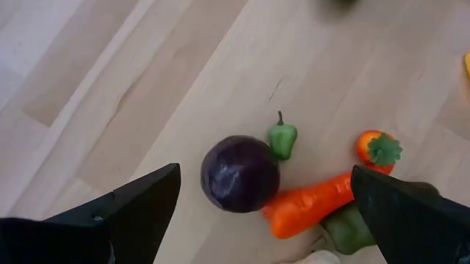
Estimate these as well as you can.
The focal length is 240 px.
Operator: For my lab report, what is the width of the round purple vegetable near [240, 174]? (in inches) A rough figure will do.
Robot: around 3 in
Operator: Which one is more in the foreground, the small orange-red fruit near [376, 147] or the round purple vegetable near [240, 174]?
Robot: the round purple vegetable
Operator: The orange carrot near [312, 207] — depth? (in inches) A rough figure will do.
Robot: around 8 in
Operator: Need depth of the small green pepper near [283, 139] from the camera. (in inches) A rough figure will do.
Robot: around 9 in
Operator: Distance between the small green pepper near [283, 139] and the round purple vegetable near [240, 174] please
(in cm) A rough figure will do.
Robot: around 6 cm
